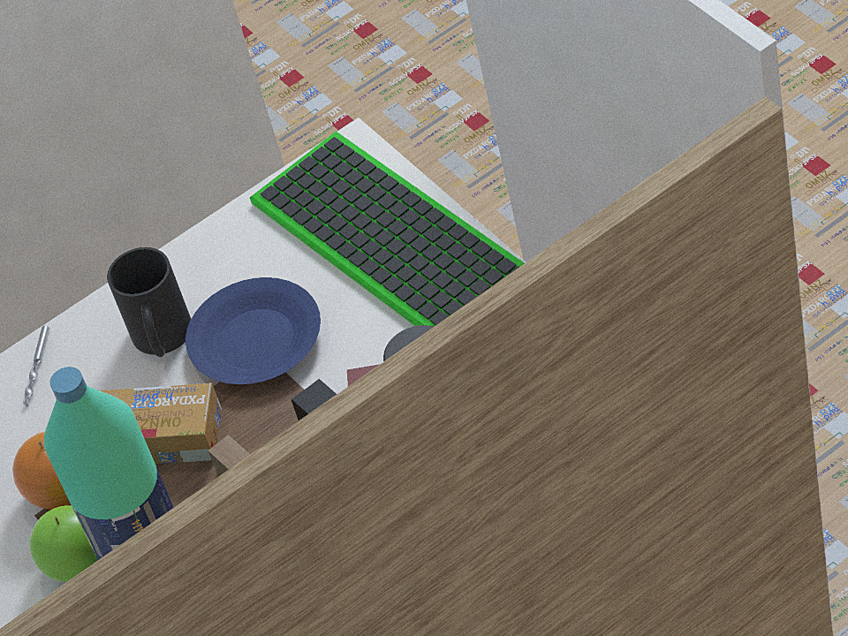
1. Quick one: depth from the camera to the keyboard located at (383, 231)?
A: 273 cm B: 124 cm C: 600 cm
A: 273 cm
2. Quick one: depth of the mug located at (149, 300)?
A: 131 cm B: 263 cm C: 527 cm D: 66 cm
B: 263 cm
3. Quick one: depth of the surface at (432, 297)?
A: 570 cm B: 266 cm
B: 266 cm
